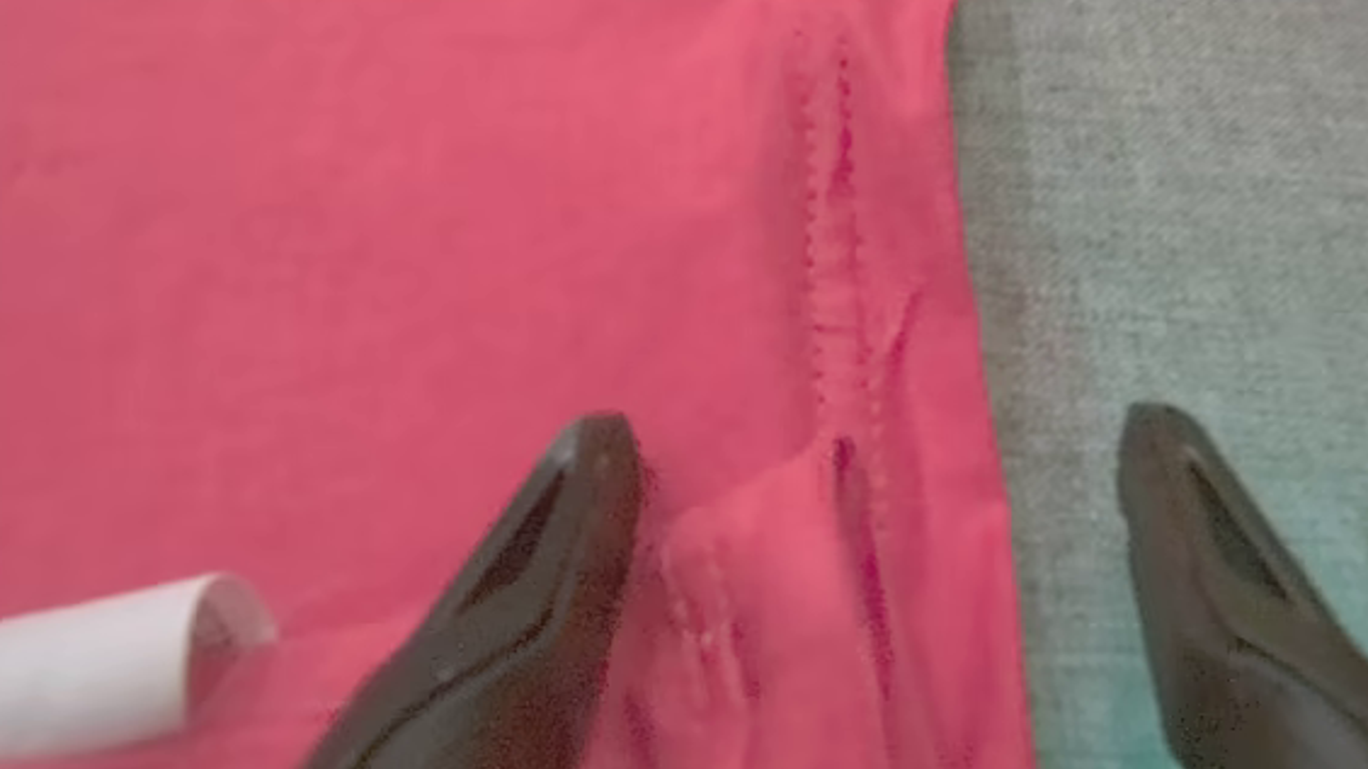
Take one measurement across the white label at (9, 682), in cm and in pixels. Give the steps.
True size ~ 1.0 cm
Edge pixels: (5, 620), (16, 765)
Size in pixels = sqrt((16 - 5)**2 + (765 - 620)**2) = 145 px
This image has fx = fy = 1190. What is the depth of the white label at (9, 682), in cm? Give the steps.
Depth = focal length * true size / size in pixels = 1190 * 1.0 / 145 = 8.2 cm
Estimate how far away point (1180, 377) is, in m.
0.115
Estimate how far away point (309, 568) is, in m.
0.098
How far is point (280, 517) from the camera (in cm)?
10.0
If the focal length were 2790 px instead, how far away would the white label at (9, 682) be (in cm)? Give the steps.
Depth = focal length * true size / size in pixels = 2790 * 1.0 / 145 = 19.2 cm
